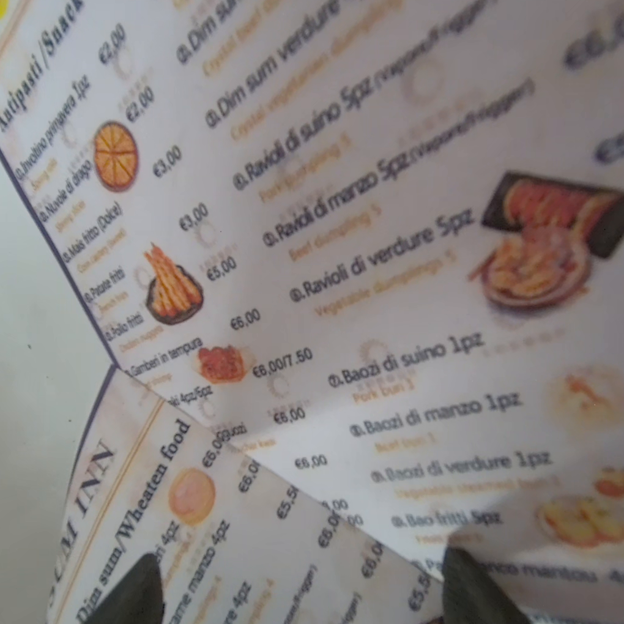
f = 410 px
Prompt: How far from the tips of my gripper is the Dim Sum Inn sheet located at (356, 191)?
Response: 80 millimeters

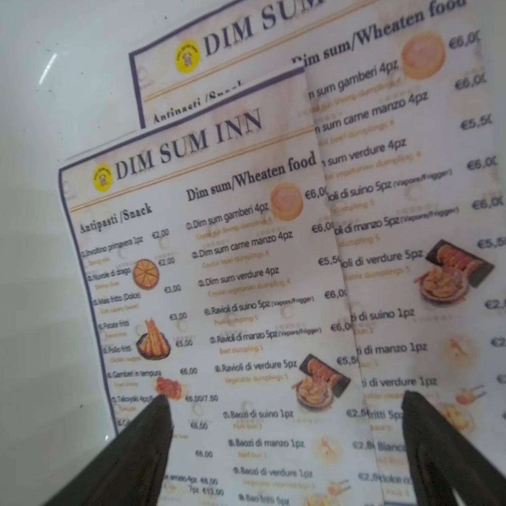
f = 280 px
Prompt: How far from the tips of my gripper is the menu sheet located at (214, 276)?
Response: 62 millimeters

